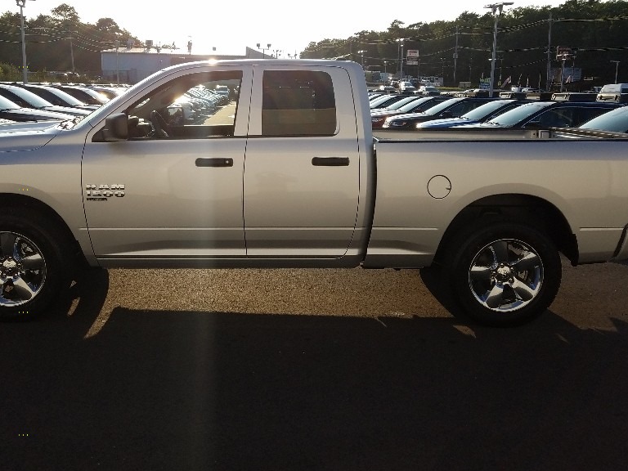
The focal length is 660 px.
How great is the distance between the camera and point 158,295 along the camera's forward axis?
6.18 metres

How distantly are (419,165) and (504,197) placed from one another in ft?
2.62

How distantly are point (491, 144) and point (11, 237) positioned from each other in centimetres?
389

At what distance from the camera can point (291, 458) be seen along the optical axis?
3.49 m

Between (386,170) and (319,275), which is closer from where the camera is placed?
(386,170)

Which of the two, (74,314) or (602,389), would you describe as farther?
(74,314)

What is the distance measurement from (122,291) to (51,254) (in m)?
1.19

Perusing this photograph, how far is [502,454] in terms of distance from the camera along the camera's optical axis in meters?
3.62

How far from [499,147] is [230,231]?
7.25ft

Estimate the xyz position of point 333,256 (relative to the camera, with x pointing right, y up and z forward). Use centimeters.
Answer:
(15, -17, 538)

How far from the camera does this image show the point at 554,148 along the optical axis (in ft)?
17.4

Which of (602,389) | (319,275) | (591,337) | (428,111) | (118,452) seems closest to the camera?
(118,452)

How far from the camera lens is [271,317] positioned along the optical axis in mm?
5655

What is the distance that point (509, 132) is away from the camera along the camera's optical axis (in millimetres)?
7015

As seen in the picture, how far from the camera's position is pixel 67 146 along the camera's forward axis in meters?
5.08

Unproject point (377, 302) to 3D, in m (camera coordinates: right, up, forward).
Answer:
(0.58, -0.61, 6.17)

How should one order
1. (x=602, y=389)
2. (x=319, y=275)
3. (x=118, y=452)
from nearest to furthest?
1. (x=118, y=452)
2. (x=602, y=389)
3. (x=319, y=275)

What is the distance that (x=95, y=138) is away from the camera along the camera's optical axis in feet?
16.7

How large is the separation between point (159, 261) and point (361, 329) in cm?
174

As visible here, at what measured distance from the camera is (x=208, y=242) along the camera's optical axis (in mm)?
5263

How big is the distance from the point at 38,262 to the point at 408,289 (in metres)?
3.47

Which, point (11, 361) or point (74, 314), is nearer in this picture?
point (11, 361)

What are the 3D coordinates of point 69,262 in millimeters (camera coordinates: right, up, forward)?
(-1972, -215, 5222)
